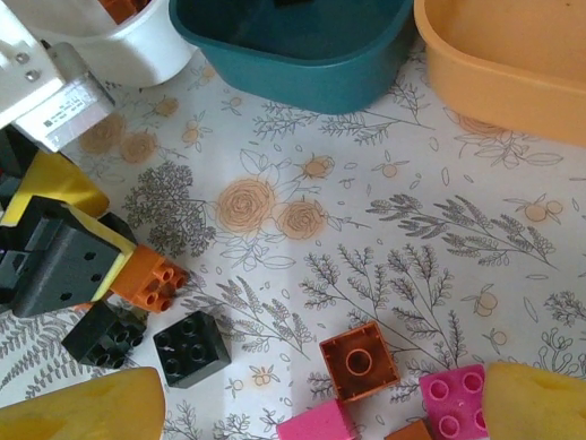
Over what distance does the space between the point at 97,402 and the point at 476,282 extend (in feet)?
0.70

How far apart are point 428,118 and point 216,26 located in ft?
0.57

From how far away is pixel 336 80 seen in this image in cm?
25.9

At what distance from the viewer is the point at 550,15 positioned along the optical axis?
0.955 ft

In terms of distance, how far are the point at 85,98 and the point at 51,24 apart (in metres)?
0.23

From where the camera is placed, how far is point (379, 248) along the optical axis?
0.26m

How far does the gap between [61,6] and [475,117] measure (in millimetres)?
365

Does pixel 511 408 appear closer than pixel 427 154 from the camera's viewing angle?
Yes

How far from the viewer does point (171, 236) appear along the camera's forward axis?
0.30 metres

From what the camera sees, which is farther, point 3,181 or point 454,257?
point 454,257

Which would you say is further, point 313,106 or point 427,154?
point 313,106

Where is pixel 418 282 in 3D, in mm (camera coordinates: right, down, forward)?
(71, 35, 249)

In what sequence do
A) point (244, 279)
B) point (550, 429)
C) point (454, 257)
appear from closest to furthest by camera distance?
1. point (550, 429)
2. point (454, 257)
3. point (244, 279)

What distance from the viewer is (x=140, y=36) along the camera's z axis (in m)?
0.30

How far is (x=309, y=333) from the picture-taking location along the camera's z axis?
253mm

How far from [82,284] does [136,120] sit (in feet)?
0.53

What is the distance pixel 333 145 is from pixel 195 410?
0.18 meters

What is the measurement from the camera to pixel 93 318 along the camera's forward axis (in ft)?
0.84

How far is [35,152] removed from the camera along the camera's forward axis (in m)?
0.27

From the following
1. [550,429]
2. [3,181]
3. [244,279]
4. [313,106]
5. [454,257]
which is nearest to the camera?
[550,429]

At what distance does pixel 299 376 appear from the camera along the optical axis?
0.803 ft

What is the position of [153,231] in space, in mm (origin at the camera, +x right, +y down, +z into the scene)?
(-95, 8, 308)

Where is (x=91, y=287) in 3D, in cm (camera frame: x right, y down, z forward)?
(-11.0, 3.7, 24.8)
